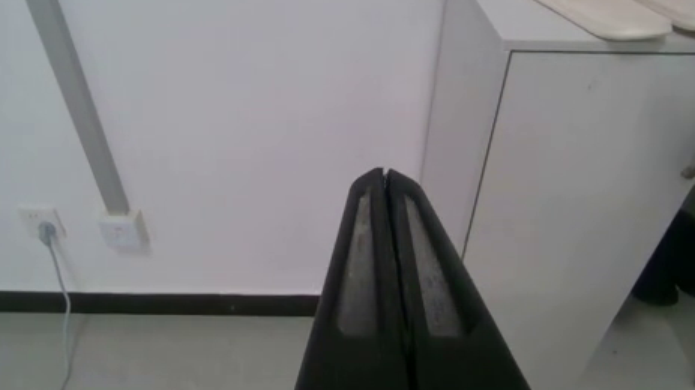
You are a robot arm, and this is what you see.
- What distance separates the spot at (314, 11) from the camera?
- Looks like 0.717 metres.
- Compute the depth of the spot at (551, 186) in camera coordinates.
- Approximately 0.556 metres.
- Which has the lower depth value, the spot at (302, 134) or the spot at (35, 323)?
- Pretty sure it's the spot at (302, 134).
- How far away does the spot at (86, 86) sit from the point where this was shot?
- Maybe 0.780 metres.
- Distance of the spot at (8, 338) from the lens?
- Close to 1.083 metres.
- So how far away from us is the spot at (207, 240) in this picture?
- Roughly 0.996 metres.
- How long would a straight line from the spot at (207, 240) to the spot at (551, 186) be?
- Straight line: 0.683 metres.
